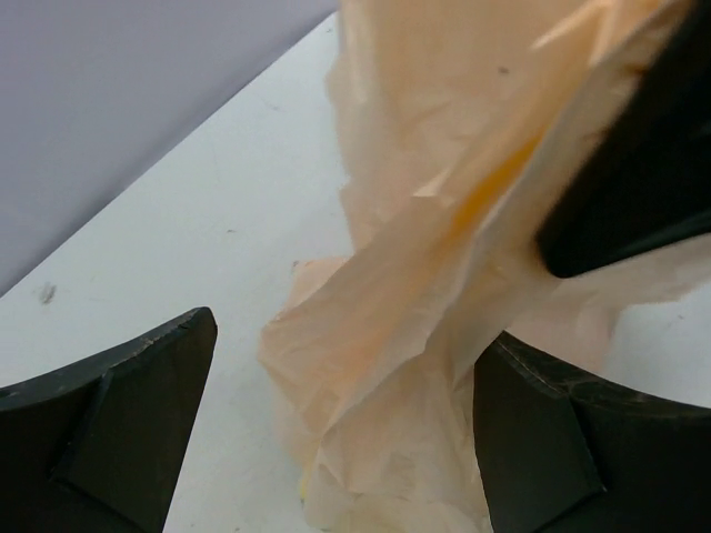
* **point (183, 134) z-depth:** 592 mm.
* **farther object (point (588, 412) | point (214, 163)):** Point (214, 163).
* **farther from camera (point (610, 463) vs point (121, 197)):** Point (121, 197).
